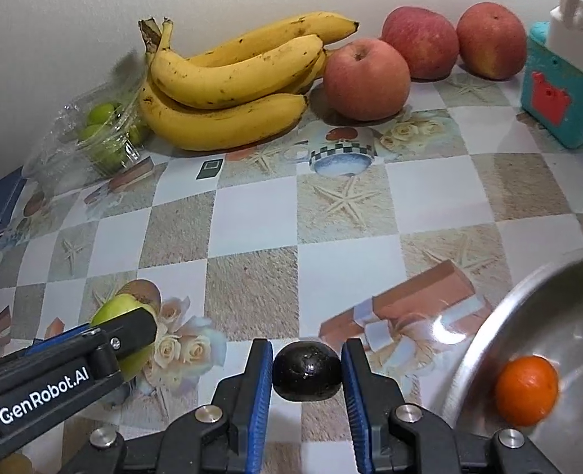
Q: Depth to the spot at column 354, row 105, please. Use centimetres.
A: ~25.8 centimetres
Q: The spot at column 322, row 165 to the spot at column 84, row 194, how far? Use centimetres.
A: ~28.0 centimetres
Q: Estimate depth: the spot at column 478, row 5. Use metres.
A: ~0.245 metres
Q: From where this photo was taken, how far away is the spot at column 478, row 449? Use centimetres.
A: ~6.2 centimetres
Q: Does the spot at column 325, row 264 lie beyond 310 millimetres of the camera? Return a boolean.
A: false
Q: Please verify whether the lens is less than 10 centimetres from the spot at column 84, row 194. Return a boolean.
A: false
